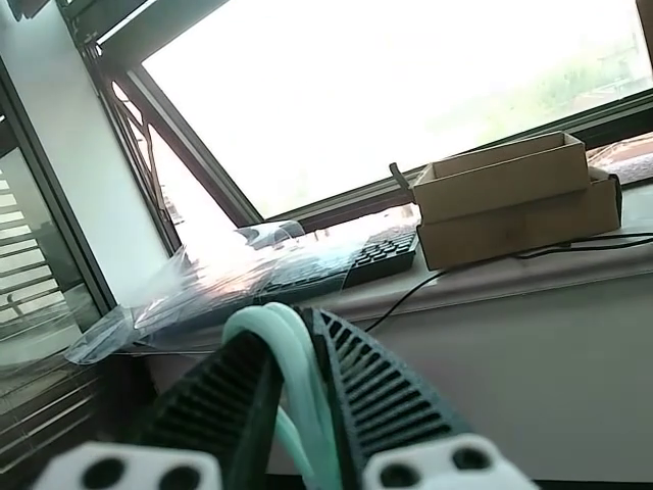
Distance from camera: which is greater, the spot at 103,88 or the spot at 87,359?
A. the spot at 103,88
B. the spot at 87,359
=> A.
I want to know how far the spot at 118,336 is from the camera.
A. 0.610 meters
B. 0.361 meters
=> A.
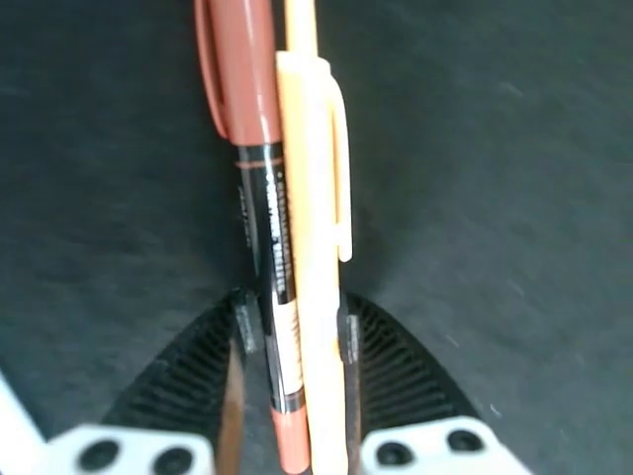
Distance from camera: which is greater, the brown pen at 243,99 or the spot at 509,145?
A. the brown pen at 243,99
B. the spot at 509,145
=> B.
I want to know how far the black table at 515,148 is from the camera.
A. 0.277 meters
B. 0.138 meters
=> B.
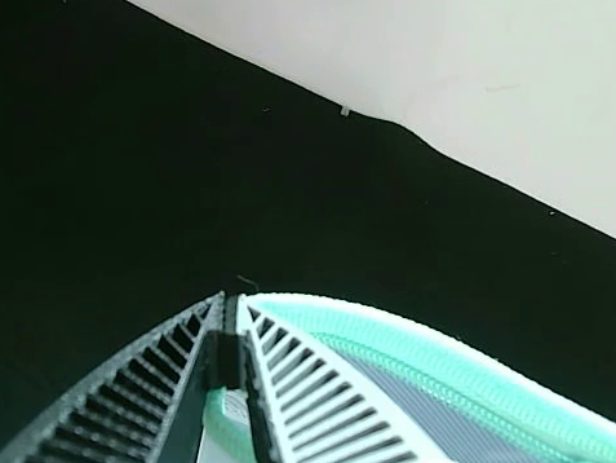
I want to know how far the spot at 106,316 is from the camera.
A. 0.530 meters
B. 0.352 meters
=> B.
